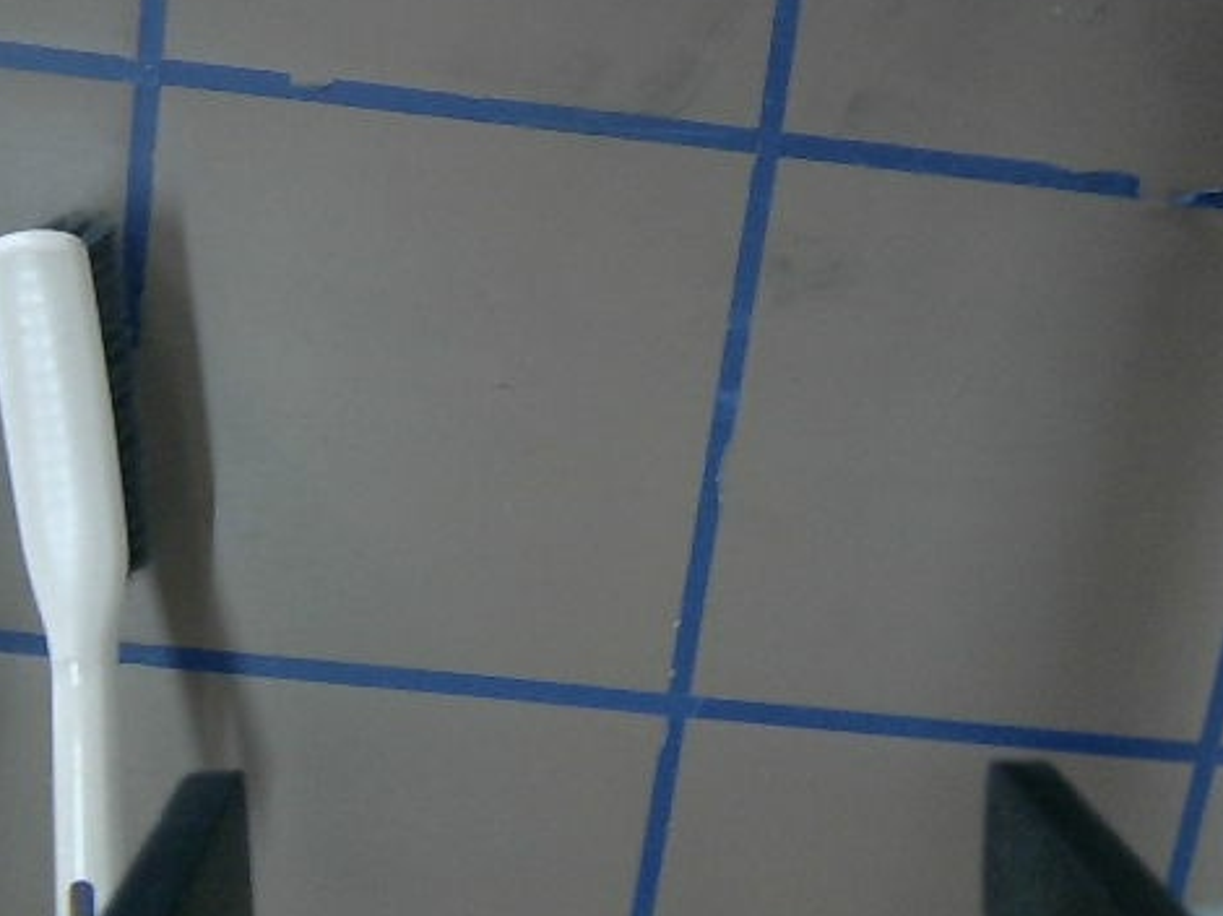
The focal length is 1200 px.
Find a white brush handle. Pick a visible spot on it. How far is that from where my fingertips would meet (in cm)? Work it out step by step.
Where the fingertips would meet: at (612, 800), depth ≈ 16.0 cm
White brush handle: at (37, 279), depth ≈ 41.9 cm
Forward = object depth − fingertip depth = 41.9 − 16.0 = 25.9 cm
Right of the fingertips ≈ -18.3 cm
Down from the fingertips ≈ -8.4 cm
Total distance = √(forward² + right² + down²) = √(25.9² + (-18.3)² + (-8.4)²) = 32.8 cm
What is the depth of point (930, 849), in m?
0.529
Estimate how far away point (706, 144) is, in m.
0.476
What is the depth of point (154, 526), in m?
0.494
